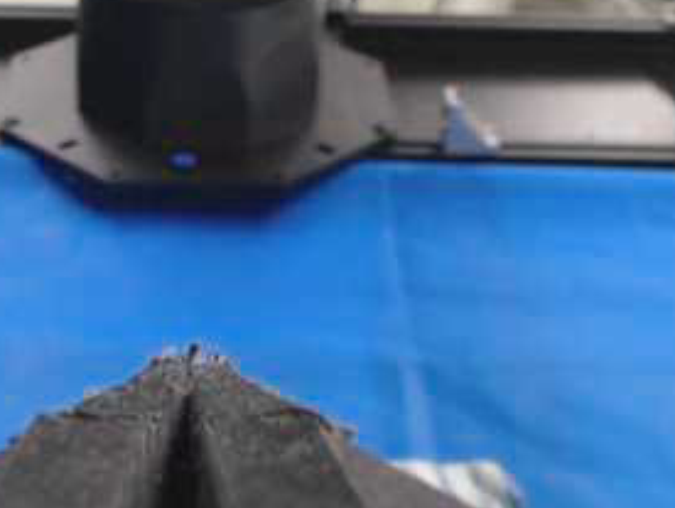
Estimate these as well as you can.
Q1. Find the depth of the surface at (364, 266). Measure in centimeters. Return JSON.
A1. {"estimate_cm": 73.5}

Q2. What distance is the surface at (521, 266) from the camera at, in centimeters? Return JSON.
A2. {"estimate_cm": 74.7}

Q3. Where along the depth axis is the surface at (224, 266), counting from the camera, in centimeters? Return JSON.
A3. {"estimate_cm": 72.4}

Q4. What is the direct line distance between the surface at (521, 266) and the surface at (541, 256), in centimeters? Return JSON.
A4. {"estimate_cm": 1.4}

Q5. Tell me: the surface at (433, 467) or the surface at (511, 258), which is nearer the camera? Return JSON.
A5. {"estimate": "surface at (433, 467)"}

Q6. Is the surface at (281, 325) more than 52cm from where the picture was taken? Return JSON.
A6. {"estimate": true}

